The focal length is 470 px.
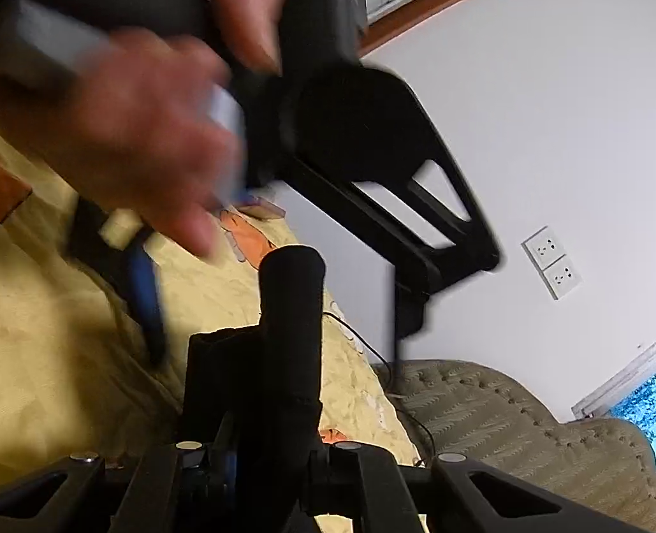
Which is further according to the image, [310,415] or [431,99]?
[431,99]

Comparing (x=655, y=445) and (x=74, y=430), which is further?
(x=655, y=445)

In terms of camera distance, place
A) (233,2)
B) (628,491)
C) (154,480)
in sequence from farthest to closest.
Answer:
(628,491), (233,2), (154,480)

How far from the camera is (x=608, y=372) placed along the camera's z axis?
1.148 metres

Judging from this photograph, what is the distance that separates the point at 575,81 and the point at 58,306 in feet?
4.638

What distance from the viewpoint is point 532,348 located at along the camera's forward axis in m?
1.168

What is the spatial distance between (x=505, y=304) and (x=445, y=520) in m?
1.186

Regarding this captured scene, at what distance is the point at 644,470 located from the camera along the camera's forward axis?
1078 millimetres

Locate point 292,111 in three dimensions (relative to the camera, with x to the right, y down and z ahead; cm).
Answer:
(-0.9, -4.5, 13.3)

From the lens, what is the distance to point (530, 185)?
1175 mm

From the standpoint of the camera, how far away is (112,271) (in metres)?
0.148

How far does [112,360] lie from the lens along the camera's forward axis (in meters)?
0.157

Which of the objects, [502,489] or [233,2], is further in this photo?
[233,2]

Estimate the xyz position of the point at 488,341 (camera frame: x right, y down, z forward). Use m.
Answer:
(0.421, 0.185, 1.179)

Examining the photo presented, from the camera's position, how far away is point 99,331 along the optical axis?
158 millimetres

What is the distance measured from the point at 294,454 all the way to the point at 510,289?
1174mm

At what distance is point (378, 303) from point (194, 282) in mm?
962

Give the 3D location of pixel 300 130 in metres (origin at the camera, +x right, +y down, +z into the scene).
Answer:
(-0.007, -0.040, 0.134)

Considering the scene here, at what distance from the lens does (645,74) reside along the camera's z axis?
113.8 centimetres

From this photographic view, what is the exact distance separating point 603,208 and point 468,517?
4.369 ft

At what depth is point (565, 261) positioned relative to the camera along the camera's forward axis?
1.164 meters

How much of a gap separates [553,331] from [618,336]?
0.216 metres

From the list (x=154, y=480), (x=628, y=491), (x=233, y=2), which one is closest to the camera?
(x=154, y=480)
